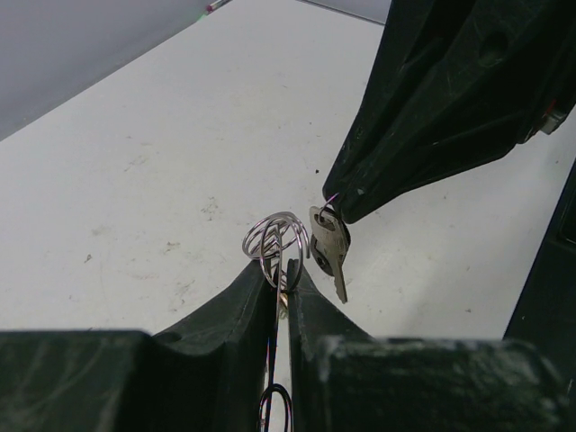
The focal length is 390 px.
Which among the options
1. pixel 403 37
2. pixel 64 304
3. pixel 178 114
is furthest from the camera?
pixel 178 114

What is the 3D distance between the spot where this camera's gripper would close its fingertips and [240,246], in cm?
30.9

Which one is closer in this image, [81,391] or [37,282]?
[81,391]

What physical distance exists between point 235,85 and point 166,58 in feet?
0.53

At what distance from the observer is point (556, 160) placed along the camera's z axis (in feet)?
1.70

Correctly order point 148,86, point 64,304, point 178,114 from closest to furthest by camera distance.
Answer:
1. point 64,304
2. point 178,114
3. point 148,86

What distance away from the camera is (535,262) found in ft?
1.39

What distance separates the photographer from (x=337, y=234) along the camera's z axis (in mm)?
163

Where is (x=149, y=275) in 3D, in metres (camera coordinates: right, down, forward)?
(-0.154, 0.067, 0.435)

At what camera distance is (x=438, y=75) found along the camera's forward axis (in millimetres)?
126

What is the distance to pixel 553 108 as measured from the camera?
14.8cm

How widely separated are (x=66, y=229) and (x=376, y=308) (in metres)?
0.38

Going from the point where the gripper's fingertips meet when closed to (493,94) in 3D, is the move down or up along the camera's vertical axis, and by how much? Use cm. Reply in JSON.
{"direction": "up", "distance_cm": 6.1}

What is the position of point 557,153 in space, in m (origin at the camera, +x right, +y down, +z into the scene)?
(0.370, -0.086, 0.527)

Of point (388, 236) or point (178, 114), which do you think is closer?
point (388, 236)

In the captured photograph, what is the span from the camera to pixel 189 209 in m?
0.49

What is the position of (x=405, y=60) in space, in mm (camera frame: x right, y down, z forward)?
(40, -53, 133)

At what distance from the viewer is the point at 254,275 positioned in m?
0.12

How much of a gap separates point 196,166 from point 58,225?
7.30 inches

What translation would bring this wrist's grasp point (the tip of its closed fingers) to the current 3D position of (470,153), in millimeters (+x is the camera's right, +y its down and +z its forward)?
(78, -44, 9)

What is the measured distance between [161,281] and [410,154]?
35.6 cm

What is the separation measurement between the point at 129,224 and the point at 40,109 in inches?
12.65

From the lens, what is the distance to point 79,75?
68.1cm

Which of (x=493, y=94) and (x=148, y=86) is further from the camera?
(x=148, y=86)

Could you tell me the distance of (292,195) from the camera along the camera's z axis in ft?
1.64

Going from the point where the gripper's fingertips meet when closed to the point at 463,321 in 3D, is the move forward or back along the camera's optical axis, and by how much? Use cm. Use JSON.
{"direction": "forward", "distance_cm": 23.8}

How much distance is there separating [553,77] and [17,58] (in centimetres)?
71.0
